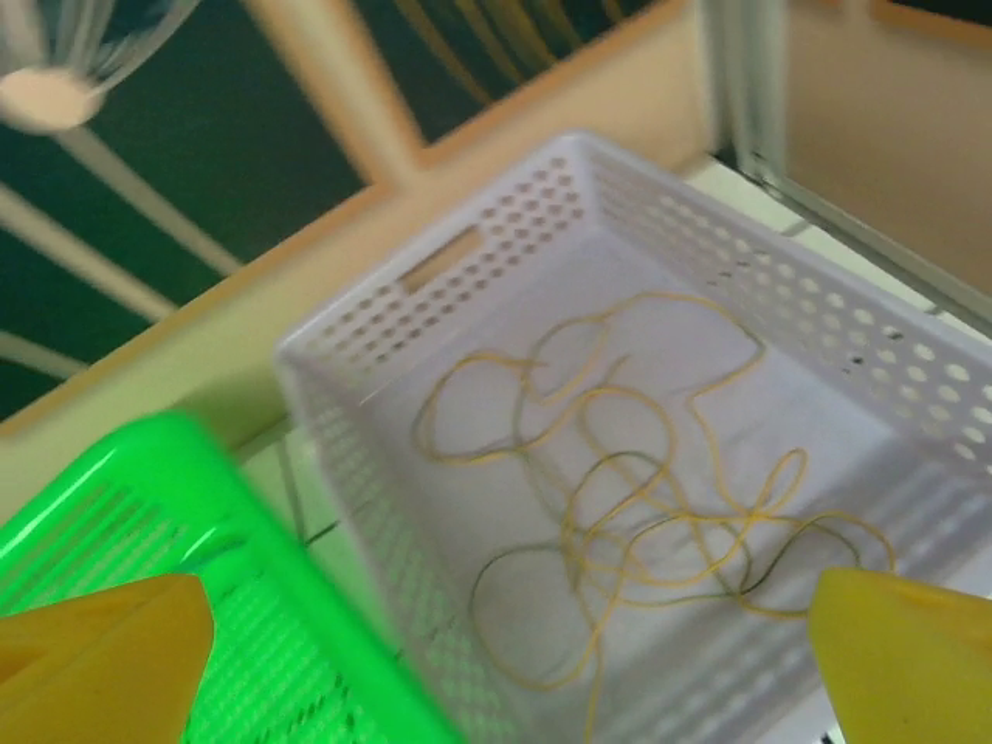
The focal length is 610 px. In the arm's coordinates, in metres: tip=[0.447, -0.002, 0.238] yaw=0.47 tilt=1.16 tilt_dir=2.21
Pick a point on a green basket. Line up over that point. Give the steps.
Green basket: pixel (123, 495)
Where the gripper would land: below the picture
Error right in the picture: about -0.319 m
Error up in the picture: about 0.153 m
Picture right, in the arm's axes = (cos(yaw), sin(yaw)) = (cos(0.47), sin(0.47)) = (0.892, 0.453)
Picture up, in the arm's axes = (-sin(yaw), cos(yaw)) = (-0.453, 0.892)
Move = error right * picture right + error up * picture up = -0.319 * (0.892, 0.453) + 0.153 * (-0.453, 0.892) = (-0.354, -0.008) m
Target = tip + move = (0.447, -0.002) + (-0.354, -0.008) = (0.093, -0.010) m
Length of the move = sqrt((-0.354)^2 + (-0.008)^2) = 0.354 m
Lined up before moving (within 0.02 m)? 0.354 >= 0.02, so no
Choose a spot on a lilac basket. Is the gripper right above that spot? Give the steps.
Lilac basket: pixel (465, 264)
Where the gripper would land: below the picture
Error right in the picture: about -0.090 m
Error up in the picture: about 0.290 m
Picture right, in the arm's axes = (cos(yaw), sin(yaw)) = (cos(0.47), sin(0.47)) = (0.892, 0.453)
Picture up, in the arm's axes = (-sin(yaw), cos(yaw)) = (-0.453, 0.892)
Move = error right * picture right + error up * picture up = -0.090 * (0.892, 0.453) + 0.290 * (-0.453, 0.892) = (-0.212, 0.218) m
Target = tip + move = (0.447, -0.002) + (-0.212, 0.218) = (0.235, 0.216) m
Length of the move = sqrt((-0.212)^2 + 0.218^2) = 0.304 m
Lined up (within 0.02 m)? 0.304 >= 0.02, so no
